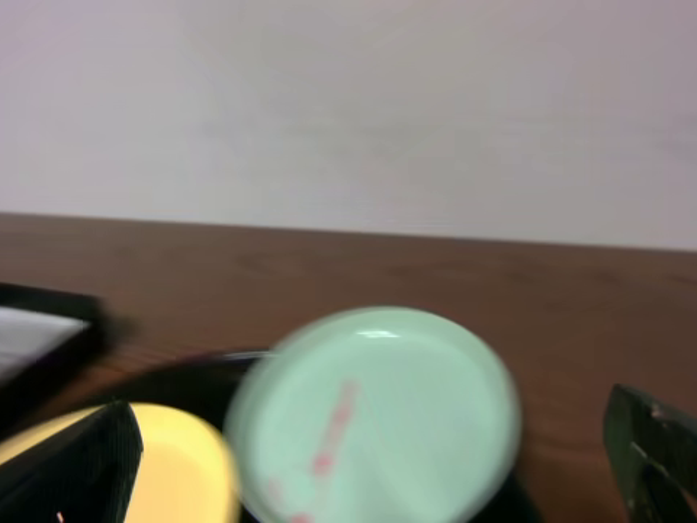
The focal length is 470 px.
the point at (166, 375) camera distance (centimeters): 37.9
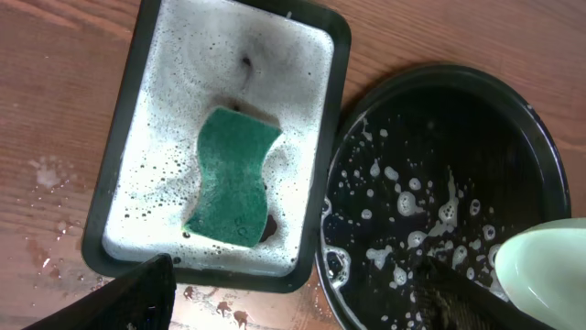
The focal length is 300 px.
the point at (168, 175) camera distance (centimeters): 26.5
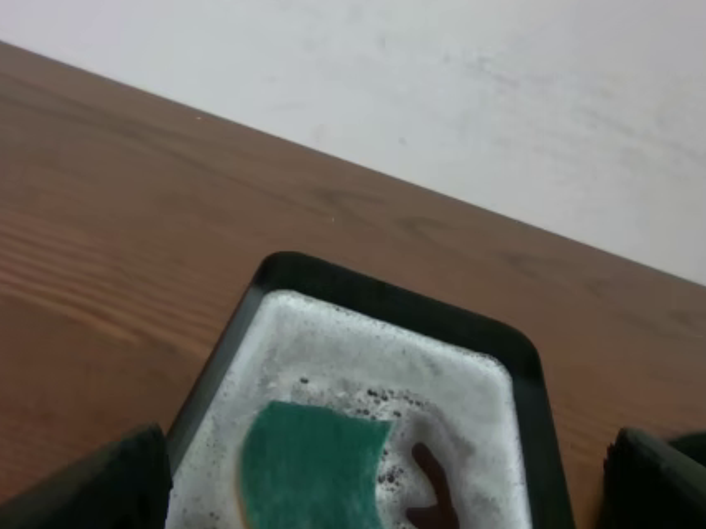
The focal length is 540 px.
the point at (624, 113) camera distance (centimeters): 54.1
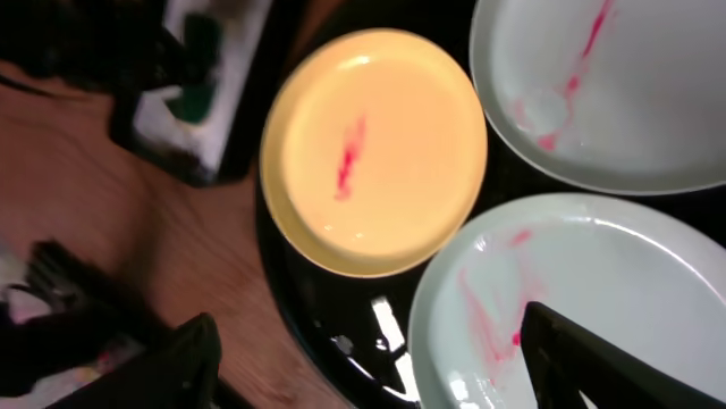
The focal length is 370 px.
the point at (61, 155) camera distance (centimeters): 53.4
